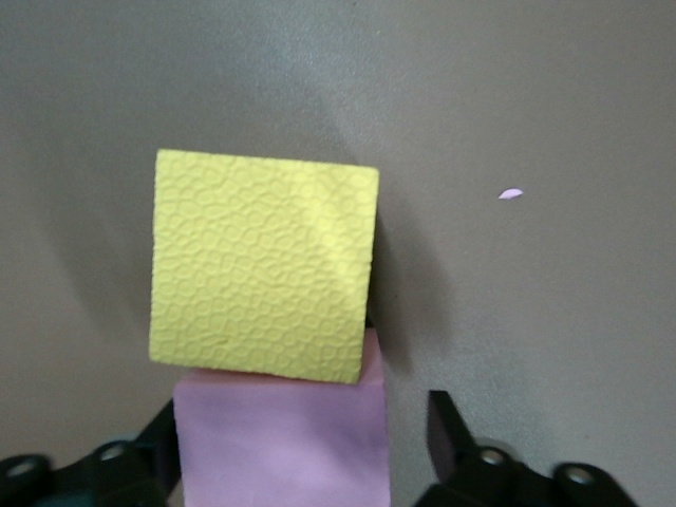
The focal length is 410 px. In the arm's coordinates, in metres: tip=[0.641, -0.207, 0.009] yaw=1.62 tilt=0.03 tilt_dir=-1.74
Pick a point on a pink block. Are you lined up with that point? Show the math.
Pink block: at (281, 438)
Going straight down, the gripper lands at: (315, 412)
Offset right in the picture: about -0.005 m
Offset up in the picture: about 0.013 m (as if seen from straight overhead; perspective puts the point's pixel below the landing spot)
Picture right, in the arm's axes = (cos(yaw), sin(yaw)) = (cos(1.62), sin(1.62)) = (-0.049, 0.999)
Picture up, in the arm's axes = (-sin(yaw), cos(yaw)) = (-0.999, -0.049)
Move = offset right * picture right + offset up * picture up = -0.005 * (-0.049, 0.999) + 0.013 * (-0.999, -0.049) = (-0.013, -0.006) m
Target = tip + move = (0.641, -0.207) + (-0.013, -0.006) = (0.628, -0.213) m
Distance to move = sqrt((-0.013)^2 + (-0.006)^2) = 0.014 m
Lined up (within 0.02 m)? 0.014 < 0.02, so yes
